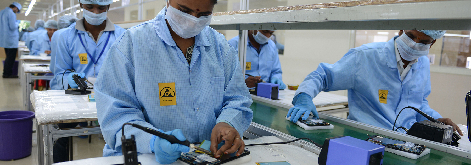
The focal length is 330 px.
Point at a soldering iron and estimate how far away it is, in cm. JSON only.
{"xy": [164, 136], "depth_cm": 85.0}
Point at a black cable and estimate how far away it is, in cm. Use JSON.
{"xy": [286, 142], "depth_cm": 111.5}
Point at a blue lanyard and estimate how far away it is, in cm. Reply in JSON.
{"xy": [101, 50], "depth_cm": 205.2}
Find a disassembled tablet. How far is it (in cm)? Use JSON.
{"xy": [397, 144], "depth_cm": 113.9}
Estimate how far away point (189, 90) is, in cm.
103.8
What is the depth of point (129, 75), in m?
0.993
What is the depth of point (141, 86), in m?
0.985
